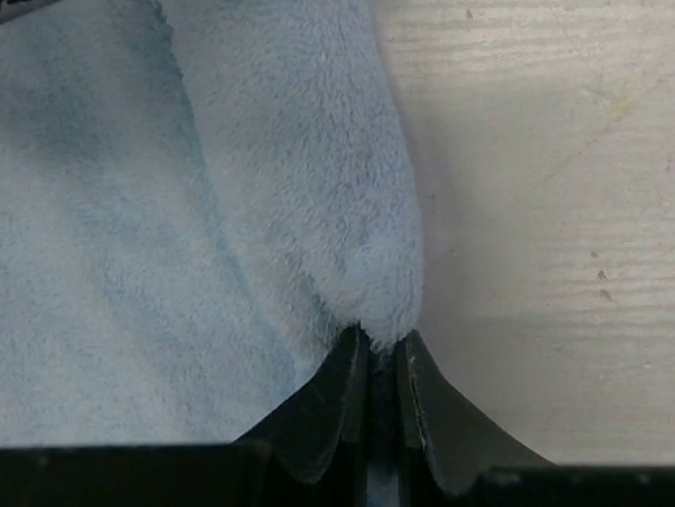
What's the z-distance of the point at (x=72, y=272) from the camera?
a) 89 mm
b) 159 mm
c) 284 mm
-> b) 159 mm
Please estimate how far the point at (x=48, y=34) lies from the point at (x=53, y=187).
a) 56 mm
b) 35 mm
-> b) 35 mm
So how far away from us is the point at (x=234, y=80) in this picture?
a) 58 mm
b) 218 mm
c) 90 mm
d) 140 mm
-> d) 140 mm
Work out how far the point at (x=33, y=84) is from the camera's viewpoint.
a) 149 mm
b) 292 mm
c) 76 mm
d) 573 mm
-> a) 149 mm
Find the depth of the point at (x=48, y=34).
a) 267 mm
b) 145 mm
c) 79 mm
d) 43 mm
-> b) 145 mm
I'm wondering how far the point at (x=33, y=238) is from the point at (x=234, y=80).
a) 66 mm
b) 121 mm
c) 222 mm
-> a) 66 mm
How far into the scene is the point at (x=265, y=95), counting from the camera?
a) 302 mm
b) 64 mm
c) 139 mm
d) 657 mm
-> c) 139 mm
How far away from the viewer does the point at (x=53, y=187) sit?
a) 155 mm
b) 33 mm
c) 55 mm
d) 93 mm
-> a) 155 mm
